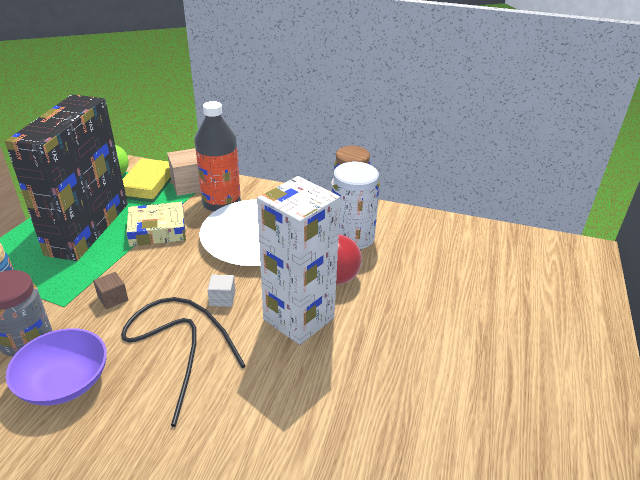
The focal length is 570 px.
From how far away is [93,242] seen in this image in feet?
3.048

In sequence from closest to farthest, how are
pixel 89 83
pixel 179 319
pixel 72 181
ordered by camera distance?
pixel 179 319 → pixel 72 181 → pixel 89 83

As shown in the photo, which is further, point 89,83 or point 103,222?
point 89,83

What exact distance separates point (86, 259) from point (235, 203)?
0.853ft

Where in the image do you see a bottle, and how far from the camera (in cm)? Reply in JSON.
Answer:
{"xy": [217, 159], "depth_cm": 95.0}

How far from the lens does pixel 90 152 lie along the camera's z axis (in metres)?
0.884

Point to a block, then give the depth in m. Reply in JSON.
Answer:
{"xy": [110, 290], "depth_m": 0.799}

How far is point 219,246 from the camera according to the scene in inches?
36.08

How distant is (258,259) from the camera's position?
0.891 metres

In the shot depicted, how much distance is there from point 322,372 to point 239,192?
41.4cm

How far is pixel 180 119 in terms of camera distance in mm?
2847

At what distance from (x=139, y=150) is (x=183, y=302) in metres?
1.929

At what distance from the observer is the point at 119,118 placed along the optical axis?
2.841 metres

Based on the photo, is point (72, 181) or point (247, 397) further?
point (72, 181)

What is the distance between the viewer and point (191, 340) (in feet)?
2.521

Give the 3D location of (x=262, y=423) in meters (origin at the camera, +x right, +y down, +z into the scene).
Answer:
(-0.067, 0.213, 0.667)

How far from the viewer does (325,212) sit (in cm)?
67.5

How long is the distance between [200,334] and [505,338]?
41.5 centimetres

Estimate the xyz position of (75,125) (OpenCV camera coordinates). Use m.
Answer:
(-0.356, -0.167, 0.836)
